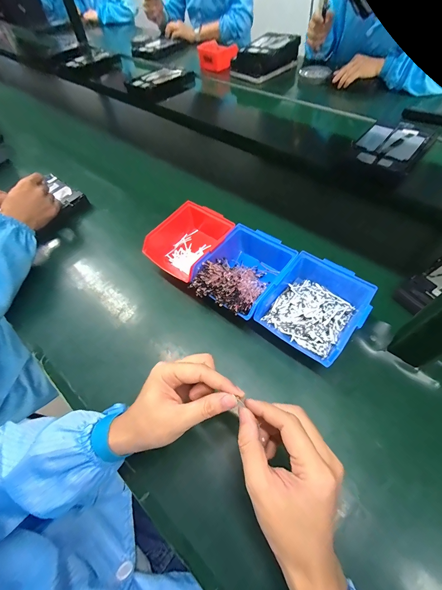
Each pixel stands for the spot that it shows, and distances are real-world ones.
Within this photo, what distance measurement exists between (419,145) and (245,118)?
72.5 centimetres

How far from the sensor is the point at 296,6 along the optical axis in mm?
1521

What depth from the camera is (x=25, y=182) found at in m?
0.482

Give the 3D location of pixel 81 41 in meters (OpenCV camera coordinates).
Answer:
(-0.746, -1.360, 1.363)

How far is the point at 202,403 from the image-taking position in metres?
0.250

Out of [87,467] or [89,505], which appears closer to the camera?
[87,467]

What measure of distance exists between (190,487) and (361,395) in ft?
0.841

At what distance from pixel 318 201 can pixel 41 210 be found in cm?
70.4

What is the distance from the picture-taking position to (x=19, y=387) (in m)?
0.580

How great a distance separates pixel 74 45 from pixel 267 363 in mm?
1953

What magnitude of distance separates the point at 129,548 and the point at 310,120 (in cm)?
140.4

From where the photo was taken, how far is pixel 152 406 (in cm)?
25.2

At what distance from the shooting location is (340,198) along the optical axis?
0.735m

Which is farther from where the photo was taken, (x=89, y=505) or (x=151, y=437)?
(x=89, y=505)

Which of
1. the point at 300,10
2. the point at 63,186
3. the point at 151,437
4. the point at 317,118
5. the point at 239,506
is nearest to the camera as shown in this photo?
the point at 151,437

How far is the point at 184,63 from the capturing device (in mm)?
1251

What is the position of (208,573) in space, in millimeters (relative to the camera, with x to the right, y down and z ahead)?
(-13, 290, 266)

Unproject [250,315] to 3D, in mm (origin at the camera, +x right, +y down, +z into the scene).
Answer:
(43, 29, 372)

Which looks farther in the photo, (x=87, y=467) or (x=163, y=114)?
(x=163, y=114)

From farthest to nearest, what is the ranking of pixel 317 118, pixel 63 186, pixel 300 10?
pixel 300 10 → pixel 317 118 → pixel 63 186

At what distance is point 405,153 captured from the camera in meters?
0.620

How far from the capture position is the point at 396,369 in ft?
1.178

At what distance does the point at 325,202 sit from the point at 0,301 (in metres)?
0.802
